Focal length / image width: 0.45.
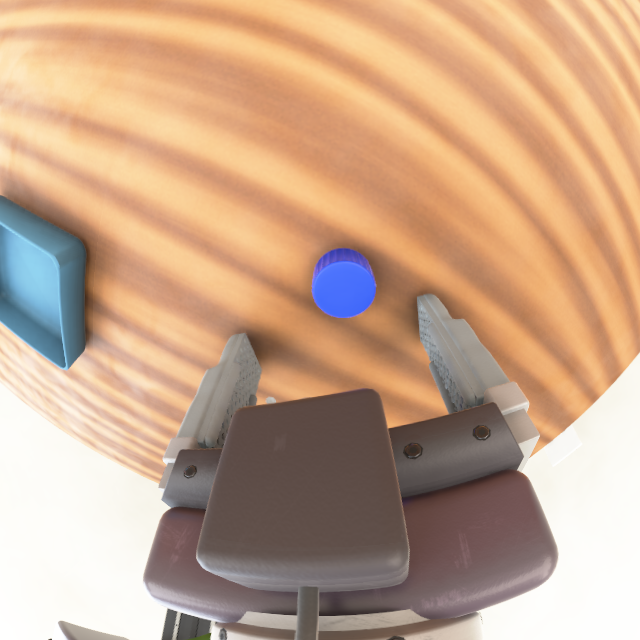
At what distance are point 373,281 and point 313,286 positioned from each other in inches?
1.03

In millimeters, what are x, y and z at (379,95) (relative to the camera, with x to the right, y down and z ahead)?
(25, -94, 94)

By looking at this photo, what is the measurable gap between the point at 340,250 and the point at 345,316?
3.1 centimetres

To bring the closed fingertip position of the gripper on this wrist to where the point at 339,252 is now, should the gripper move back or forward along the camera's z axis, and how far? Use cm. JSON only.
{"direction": "back", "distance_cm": 2.9}

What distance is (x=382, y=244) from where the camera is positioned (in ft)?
0.431

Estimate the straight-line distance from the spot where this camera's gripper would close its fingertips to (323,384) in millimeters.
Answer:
40

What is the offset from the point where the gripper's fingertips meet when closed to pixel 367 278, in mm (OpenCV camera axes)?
(12, -27, -36)

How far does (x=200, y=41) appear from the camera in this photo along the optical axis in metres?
0.078

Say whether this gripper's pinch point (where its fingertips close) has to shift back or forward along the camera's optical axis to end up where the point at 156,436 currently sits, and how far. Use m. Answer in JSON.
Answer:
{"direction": "forward", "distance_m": 0.075}

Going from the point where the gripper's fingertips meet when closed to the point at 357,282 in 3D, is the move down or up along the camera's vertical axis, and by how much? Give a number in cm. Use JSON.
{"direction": "up", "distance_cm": 2.5}

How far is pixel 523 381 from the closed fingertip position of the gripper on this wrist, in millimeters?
153

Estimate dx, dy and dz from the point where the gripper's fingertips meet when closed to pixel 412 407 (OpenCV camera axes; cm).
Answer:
(5.8, 5.3, 3.5)

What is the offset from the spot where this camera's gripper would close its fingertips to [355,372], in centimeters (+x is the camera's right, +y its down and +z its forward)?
(1.4, 2.3, 1.7)

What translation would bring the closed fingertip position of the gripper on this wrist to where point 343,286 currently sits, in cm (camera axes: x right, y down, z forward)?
(0.2, -2.3, -3.4)

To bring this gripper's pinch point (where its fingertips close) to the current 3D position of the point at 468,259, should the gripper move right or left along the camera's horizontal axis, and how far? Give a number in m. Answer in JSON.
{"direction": "right", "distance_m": 0.068}

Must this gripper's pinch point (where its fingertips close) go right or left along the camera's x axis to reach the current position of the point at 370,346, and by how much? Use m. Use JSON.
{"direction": "right", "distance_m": 0.021}

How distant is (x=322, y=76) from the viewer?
3.57 inches

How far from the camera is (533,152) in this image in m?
0.098

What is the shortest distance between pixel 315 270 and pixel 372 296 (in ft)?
0.093

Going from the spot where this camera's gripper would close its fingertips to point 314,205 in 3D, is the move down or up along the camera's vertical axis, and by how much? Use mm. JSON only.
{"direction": "up", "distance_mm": 60}
